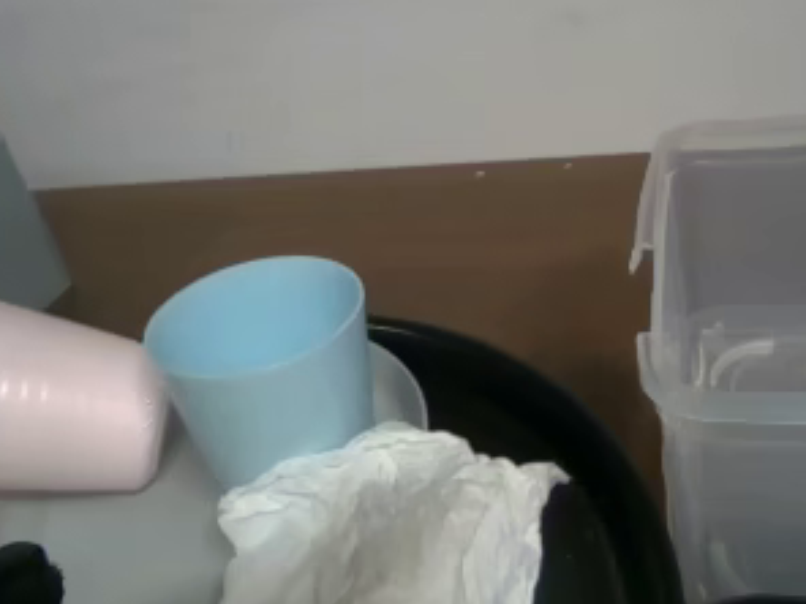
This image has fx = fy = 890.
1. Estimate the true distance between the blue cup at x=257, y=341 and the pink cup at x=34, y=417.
Approximately 8.2 cm.
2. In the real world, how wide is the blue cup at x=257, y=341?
Approximately 7.1 cm.
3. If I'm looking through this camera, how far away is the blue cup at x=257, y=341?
Approximately 34.6 cm.
